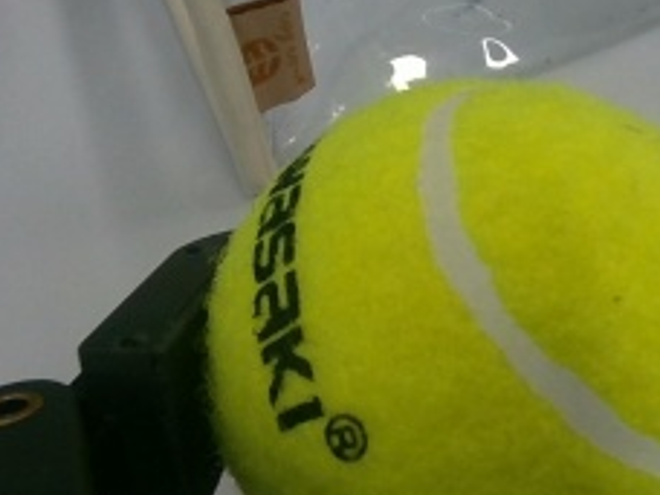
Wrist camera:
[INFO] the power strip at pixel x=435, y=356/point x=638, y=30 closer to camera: No power strip in view
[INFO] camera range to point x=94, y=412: 0.077 m
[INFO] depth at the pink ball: Not in frame
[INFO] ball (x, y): x=493, y=357
